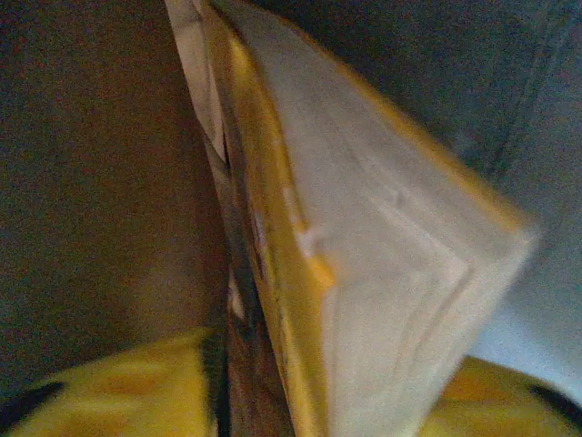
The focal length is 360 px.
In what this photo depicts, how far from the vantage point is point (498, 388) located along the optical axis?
0.07 m

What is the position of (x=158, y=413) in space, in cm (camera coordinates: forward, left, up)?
(6.2, 2.3, -3.4)

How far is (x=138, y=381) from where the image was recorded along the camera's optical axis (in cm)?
7.0

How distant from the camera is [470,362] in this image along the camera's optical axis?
0.236 ft

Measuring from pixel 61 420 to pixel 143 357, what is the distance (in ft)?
0.06

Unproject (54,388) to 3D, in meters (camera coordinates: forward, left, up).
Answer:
(0.062, 0.041, -0.030)

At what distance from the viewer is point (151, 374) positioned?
0.07 metres

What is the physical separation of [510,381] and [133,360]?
7.4 centimetres

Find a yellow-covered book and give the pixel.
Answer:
(364, 273)

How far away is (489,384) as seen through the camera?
68 mm

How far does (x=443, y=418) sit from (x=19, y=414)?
2.64 inches

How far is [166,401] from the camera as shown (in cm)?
6.5

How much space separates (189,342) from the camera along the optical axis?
83 mm

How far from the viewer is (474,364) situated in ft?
0.23
